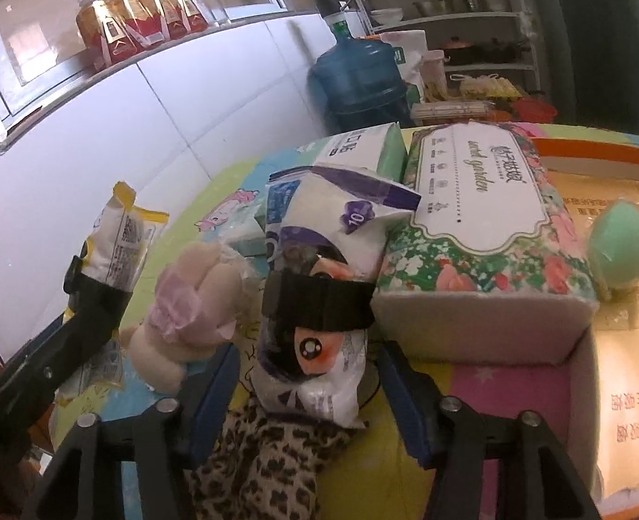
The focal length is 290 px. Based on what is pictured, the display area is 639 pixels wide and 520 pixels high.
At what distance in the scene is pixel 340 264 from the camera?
0.102 m

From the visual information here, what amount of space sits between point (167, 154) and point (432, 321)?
1.494 feet

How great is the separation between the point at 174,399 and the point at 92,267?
0.074 meters

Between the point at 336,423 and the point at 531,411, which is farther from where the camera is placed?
the point at 336,423

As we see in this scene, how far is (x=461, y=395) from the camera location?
0.343ft

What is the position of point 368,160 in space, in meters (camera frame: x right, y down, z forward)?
(0.024, -0.048, 0.132)

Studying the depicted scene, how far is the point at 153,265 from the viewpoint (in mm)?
315

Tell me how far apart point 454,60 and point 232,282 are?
1870 mm

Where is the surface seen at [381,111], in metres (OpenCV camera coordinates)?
(0.193, -0.458, 0.798)

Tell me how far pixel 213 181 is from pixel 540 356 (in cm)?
46.8

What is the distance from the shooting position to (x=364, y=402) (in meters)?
0.120

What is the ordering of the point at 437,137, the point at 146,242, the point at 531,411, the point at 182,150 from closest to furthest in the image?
the point at 531,411 < the point at 146,242 < the point at 437,137 < the point at 182,150

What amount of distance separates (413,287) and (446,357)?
4.8 centimetres

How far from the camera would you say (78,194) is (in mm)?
273

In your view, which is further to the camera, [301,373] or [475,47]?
[475,47]

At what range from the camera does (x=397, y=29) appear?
130.1 cm

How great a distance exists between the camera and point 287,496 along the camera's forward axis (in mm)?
78

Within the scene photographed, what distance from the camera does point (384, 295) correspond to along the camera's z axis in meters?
0.095

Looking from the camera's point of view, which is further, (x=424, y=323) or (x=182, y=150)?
(x=182, y=150)

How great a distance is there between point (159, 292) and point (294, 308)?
3.78 inches

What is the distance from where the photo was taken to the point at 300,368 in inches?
4.07

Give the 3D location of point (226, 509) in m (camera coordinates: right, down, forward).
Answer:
(-0.039, 0.106, 0.084)

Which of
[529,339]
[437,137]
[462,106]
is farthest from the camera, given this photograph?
[462,106]
